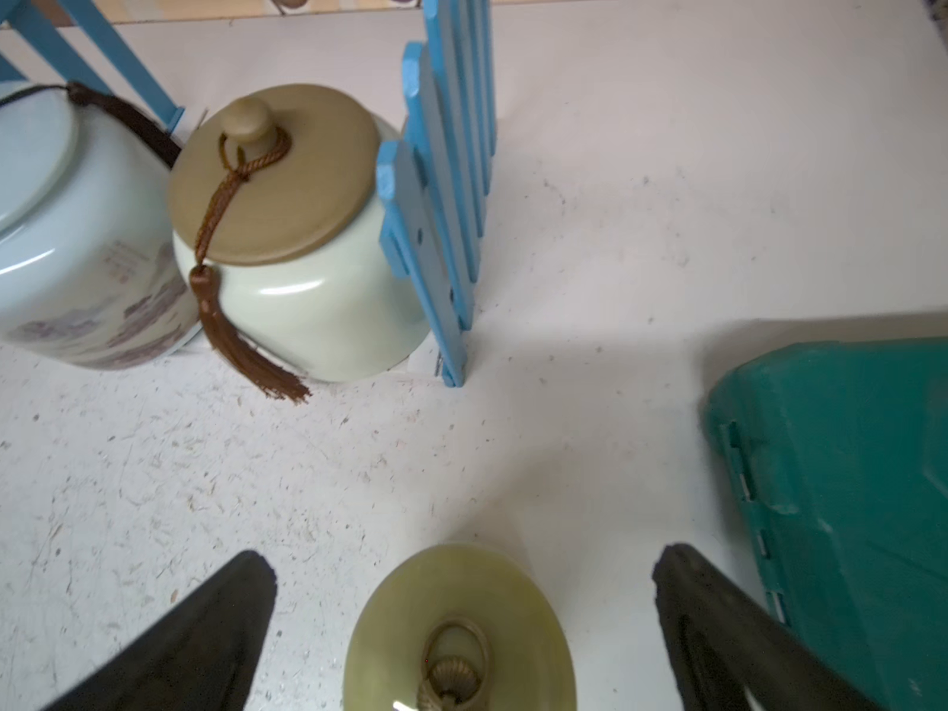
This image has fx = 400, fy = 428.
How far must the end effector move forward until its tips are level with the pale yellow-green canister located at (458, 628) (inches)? ~0.7 inches
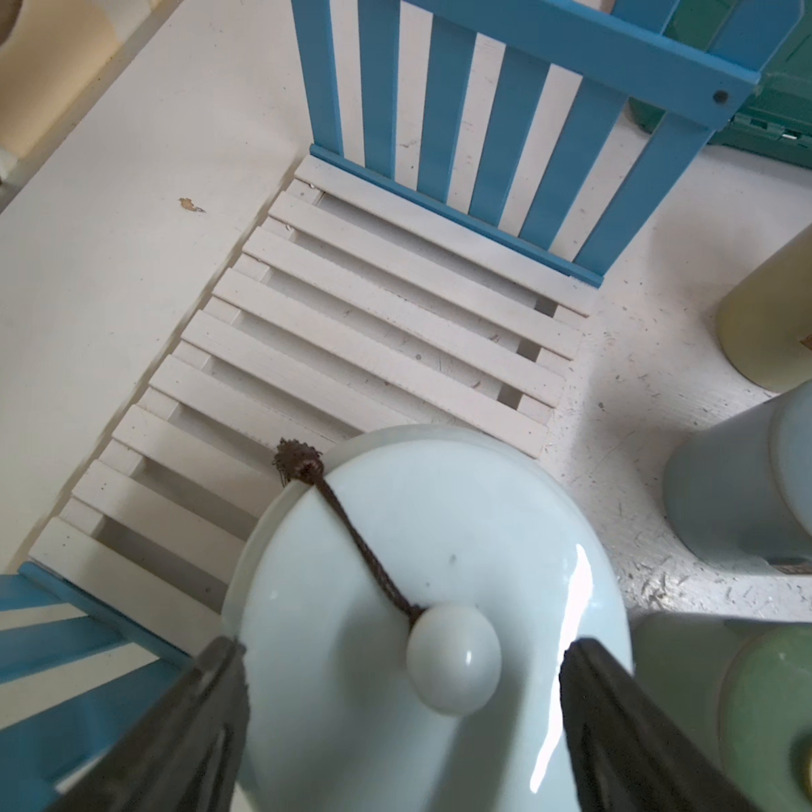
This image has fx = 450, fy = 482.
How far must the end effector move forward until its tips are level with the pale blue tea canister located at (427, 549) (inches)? ~0.9 inches
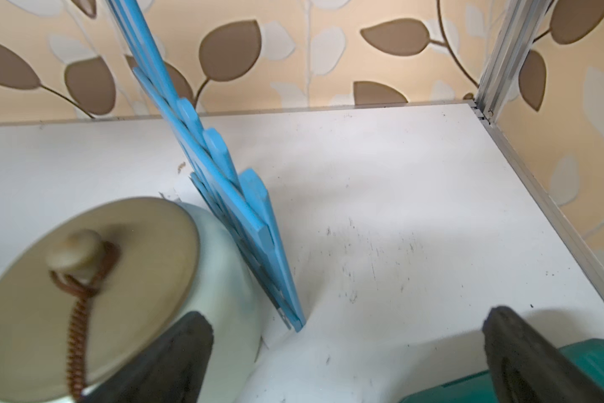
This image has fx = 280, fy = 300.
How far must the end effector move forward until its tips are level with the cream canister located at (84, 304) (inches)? ~1.1 inches
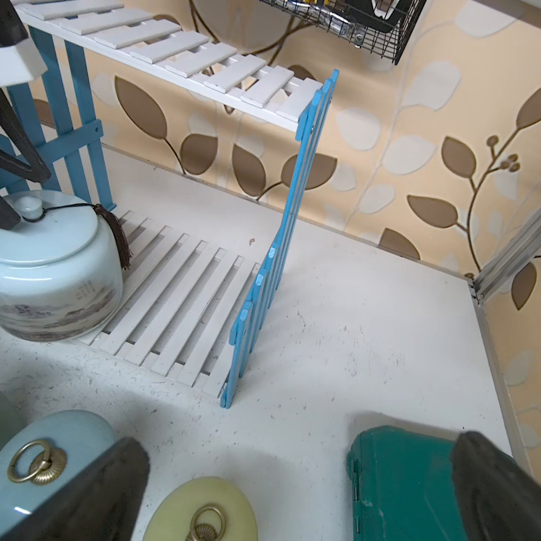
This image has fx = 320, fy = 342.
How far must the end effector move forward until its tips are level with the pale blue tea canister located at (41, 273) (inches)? ~7.4 inches
